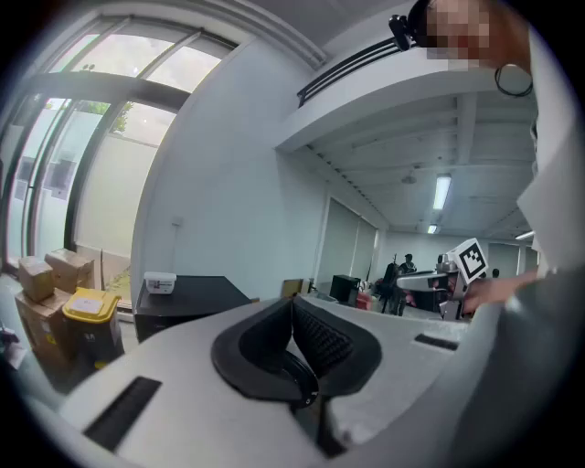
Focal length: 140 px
Operator: how about the surface at (327, 298), is it farther than 1 m from the camera
A) Yes
B) No
Robot: A)
Operator: Would you say the machine at pixel (187, 304) sits under 0.42 m away from the camera?
A) Yes
B) No
Robot: B)
Operator: how far away is the surface at (301, 291) from the camera in this shot
A) 2.06 m
B) 1.41 m
C) 4.38 m
D) 3.00 m
Robot: A)
Operator: Is the surface at (322, 245) set back farther from the camera than the surface at (197, 247)?
A) No
B) Yes
Robot: B)
Operator: Farther one, the surface at (324, 156) or the surface at (353, 219)?
A) the surface at (353, 219)
B) the surface at (324, 156)
Robot: A)
Operator: what is distance between the surface at (322, 245) and the machine at pixel (187, 304)
A) 2.11 m
B) 3.05 m
Robot: A)
